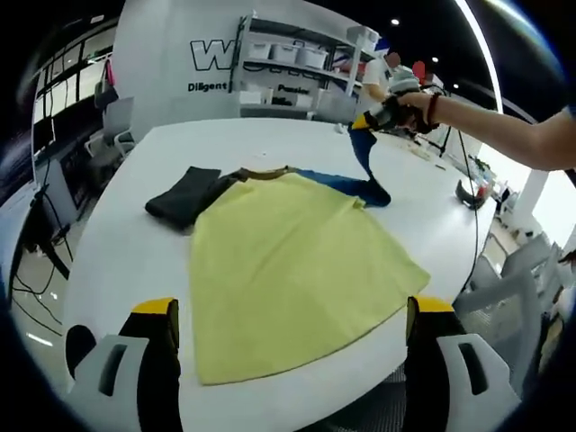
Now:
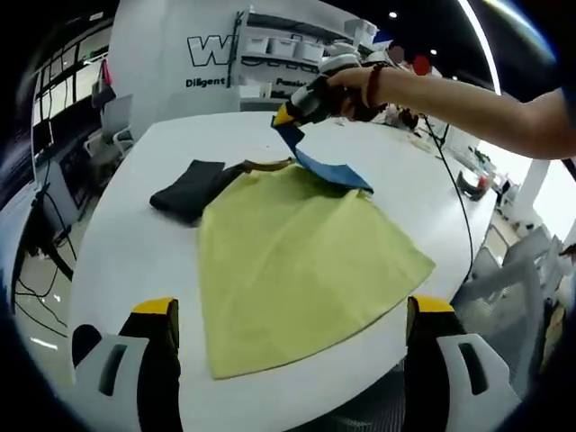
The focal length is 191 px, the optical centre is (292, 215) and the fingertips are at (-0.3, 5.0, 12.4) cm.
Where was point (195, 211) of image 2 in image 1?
[189, 218]
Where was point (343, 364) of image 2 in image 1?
[330, 376]
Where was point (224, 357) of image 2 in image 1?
[212, 365]
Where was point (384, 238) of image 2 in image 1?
[378, 249]
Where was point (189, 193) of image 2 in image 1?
[184, 200]
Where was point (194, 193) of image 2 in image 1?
[189, 201]
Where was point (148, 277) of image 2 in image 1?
[140, 282]
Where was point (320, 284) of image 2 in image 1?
[311, 296]
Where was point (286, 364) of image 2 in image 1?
[274, 375]
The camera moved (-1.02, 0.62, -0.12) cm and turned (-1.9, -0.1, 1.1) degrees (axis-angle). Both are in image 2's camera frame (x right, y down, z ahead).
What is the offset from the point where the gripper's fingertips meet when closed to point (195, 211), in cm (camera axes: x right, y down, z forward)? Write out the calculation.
Same point in image 1: (189, 218)
Lens distortion: small
Without the rotation = (189, 218) rotated by (1.9, 0.1, -1.1) degrees = (189, 214)
Disparity in x = 189 - 195 = -6 px, too small to triangulate
Depth ~ 27.3 cm
Right of the camera ~ -15.2 cm
Down from the camera ~ -0.8 cm
From the fingertips = (right, down, depth) - fingertips = (-15.2, -0.8, 27.3) - (-0.3, 5.0, 12.4) = (-14.9, -5.8, 14.9) cm
Is that point where the fingertips would close? no
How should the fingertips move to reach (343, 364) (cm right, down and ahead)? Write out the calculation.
Same point in image 1: (330, 376)
Lens distortion: too large to triangulate
Depth ~ 15.5 cm
Right of the camera ~ 5.5 cm
Down from the camera ~ 16.0 cm
From the fingertips = (right, down, depth) - fingertips = (5.5, 16.0, 15.5) - (-0.3, 5.0, 12.4) = (5.8, 11.0, 3.1) cm
Is that point where the fingertips would close? no
